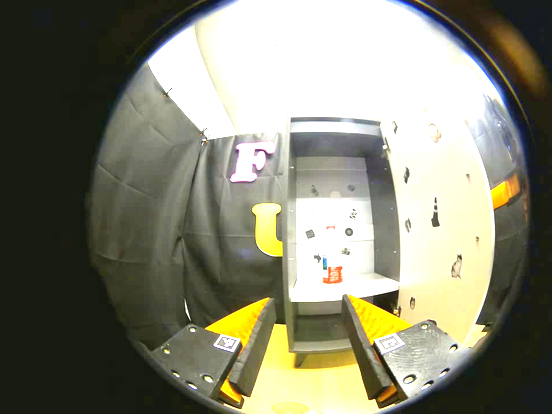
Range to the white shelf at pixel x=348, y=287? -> 502 millimeters.
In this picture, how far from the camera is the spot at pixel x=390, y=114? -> 453 millimeters.
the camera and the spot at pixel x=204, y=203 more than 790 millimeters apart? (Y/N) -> Y.
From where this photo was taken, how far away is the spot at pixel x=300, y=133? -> 618 millimeters.
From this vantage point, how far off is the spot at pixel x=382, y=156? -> 586 millimeters.
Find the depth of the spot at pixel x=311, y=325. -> 576 millimeters.
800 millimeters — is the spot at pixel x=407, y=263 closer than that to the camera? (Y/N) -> Y.
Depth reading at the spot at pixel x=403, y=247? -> 429 millimeters.
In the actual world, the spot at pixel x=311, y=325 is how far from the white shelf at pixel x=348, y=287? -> 271 millimeters.
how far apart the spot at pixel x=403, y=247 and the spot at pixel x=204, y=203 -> 1136 millimeters.
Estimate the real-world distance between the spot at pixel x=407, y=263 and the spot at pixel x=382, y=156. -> 453 millimeters.
